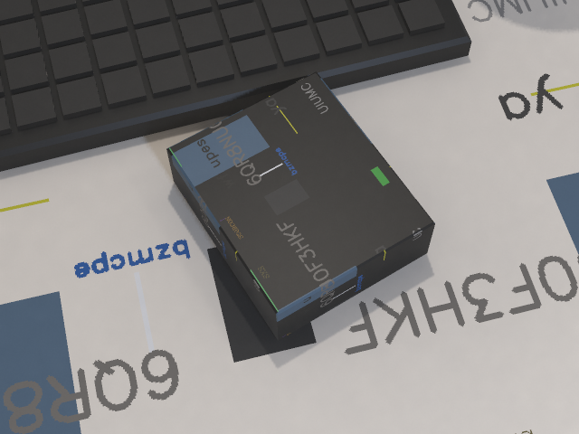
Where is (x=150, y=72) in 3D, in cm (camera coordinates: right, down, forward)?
(-5.9, -6.1, 41.2)

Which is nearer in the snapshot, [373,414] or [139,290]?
[373,414]

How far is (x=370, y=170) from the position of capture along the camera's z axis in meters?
0.377

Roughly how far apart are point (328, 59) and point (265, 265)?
0.108 metres

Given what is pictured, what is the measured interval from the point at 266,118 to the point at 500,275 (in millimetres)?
112

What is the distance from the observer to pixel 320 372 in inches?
14.46

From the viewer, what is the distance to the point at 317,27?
42.3 centimetres

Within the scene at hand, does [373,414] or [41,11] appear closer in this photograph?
[373,414]

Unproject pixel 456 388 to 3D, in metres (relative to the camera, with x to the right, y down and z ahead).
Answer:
(0.062, 0.064, 0.364)

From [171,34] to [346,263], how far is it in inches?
5.34

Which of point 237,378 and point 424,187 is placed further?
point 424,187

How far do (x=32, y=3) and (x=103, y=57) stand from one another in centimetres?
4.8

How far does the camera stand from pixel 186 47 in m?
0.418

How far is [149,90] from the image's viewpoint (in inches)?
16.19

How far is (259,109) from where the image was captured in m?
0.390

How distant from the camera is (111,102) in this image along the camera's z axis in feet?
1.328

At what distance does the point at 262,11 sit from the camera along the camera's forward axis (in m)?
0.431
